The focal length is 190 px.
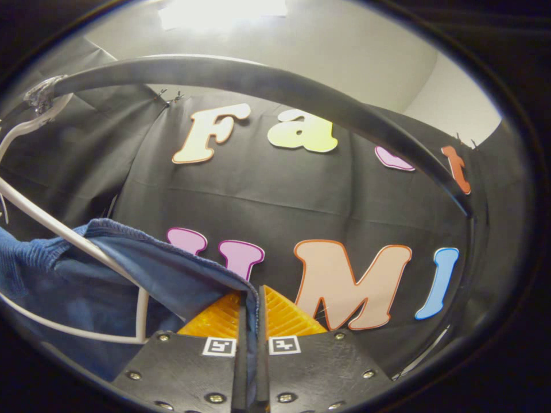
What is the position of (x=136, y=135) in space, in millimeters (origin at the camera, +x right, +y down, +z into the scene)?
(-616, -379, 589)

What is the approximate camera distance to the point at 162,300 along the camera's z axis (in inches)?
3.71

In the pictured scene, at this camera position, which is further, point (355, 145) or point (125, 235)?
point (355, 145)

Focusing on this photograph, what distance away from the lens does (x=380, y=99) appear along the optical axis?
64.6cm

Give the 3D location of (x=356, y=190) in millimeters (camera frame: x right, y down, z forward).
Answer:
(235, -54, 491)

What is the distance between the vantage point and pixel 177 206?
492 millimetres

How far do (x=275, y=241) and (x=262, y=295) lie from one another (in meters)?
0.325

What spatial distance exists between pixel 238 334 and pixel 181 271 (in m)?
0.065

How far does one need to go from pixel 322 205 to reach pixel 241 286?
392mm

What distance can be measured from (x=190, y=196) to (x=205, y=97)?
66.2cm

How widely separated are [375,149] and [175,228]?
28.08 inches

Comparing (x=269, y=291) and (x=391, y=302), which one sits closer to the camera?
(x=269, y=291)

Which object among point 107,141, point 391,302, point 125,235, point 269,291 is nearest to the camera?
point 125,235

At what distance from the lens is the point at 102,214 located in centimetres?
44.4

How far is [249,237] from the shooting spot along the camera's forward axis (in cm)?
44.6

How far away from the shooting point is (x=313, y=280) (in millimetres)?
396

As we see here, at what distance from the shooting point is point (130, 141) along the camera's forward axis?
55.8cm

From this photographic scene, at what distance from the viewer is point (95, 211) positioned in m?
0.409

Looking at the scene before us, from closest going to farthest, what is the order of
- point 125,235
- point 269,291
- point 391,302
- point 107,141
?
1. point 125,235
2. point 269,291
3. point 391,302
4. point 107,141

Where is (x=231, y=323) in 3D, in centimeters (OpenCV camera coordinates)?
(-2.2, 7.3, 7.9)

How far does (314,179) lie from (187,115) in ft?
2.204

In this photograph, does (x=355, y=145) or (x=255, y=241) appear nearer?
(x=255, y=241)

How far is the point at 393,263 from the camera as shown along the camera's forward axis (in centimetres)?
40.4
